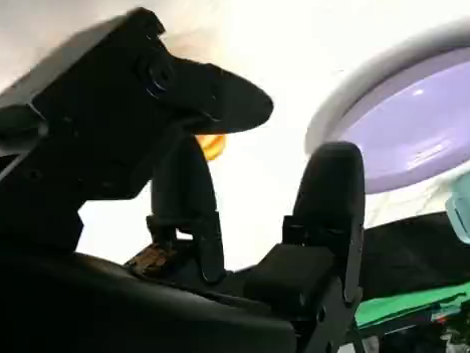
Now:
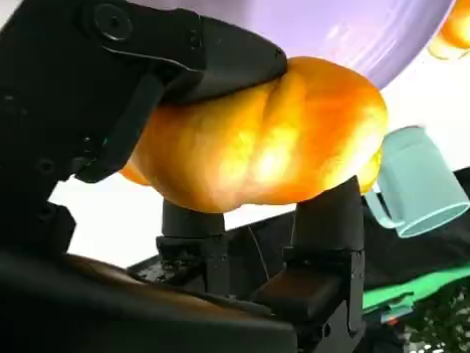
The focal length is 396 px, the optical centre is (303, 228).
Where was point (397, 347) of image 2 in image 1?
[439, 347]
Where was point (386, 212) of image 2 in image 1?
[464, 231]
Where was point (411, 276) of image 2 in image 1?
[466, 278]
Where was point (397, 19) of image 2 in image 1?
out of view
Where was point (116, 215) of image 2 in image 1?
[275, 228]
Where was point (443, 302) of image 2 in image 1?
out of view
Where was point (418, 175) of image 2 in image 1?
out of view
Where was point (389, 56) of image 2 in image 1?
out of view
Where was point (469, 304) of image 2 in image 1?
out of view
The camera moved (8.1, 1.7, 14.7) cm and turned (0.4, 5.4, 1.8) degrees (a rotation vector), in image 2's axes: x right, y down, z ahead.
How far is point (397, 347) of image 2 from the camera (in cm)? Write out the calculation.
Match in image 1: (439, 347)
Lens distortion: small
Without the rotation = (439, 347) rotated by (-0.4, -5.4, -1.8) degrees = (402, 343)
Disparity in x = 402 − 397 = 5 px, too small to triangulate
Depth by eye ≈ 330.8 cm
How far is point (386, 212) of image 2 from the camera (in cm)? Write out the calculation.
Match in image 1: (464, 231)
Lens distortion: small
Without the rotation = (464, 231) rotated by (-0.4, -5.4, -1.8) degrees = (422, 229)
Disparity in x = 422 − 386 = 36 px
Pixels from centre = 422 − 303 = 119 px
Depth = (focal length × move right − pixels from centre × move ahead) / disparity = (396 × 8.1 − 119 × 14.7) / 36 = (3207.6 − 1749.3) / 36 = 1458.3 / 36 = 40.5 cm
